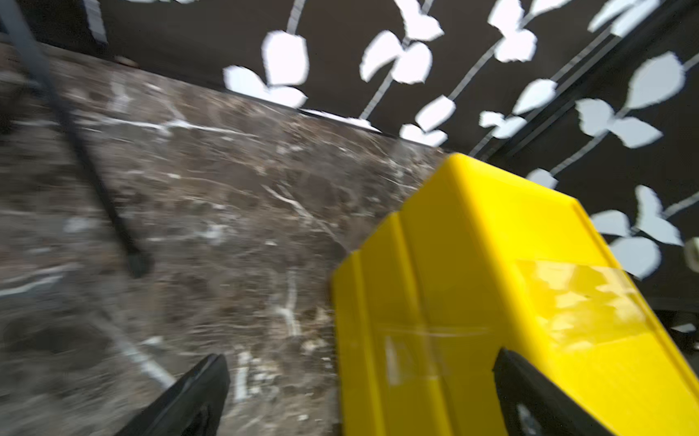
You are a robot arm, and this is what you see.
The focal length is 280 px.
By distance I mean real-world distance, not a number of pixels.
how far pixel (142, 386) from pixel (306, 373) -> 5.5 inches
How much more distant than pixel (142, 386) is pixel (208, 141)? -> 5.9 inches
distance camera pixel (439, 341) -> 7.4 inches
